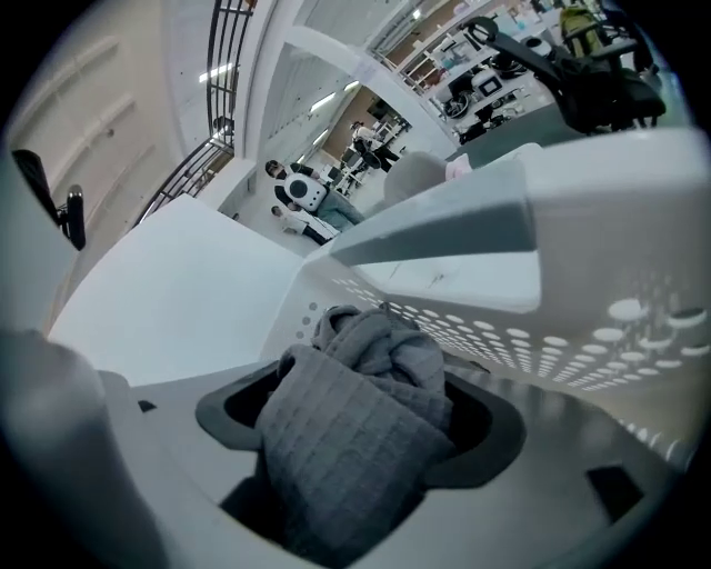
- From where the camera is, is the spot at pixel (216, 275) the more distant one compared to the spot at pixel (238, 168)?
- No.
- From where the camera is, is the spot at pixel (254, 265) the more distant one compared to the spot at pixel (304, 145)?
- No.
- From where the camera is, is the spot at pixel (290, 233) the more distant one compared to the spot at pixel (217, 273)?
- Yes.
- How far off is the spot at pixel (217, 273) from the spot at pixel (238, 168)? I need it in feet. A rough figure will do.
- 10 feet.
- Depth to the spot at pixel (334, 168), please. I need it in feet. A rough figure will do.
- 16 feet.
